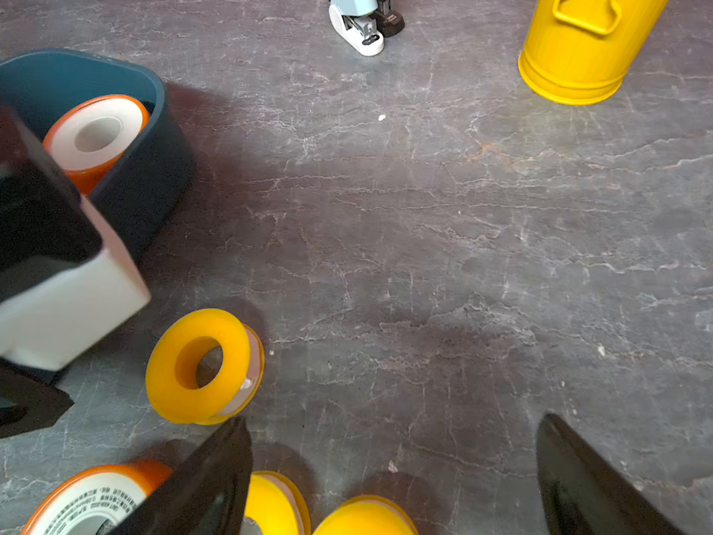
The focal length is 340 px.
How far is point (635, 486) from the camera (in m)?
0.18
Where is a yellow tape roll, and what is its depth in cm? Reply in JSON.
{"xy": [368, 522], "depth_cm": 15.7}
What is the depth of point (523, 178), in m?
0.27
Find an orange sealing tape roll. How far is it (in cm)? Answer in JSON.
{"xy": [94, 132], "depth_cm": 24.6}
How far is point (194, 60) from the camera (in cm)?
35.5
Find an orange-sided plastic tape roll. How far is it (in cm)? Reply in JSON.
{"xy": [188, 404], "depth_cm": 18.4}
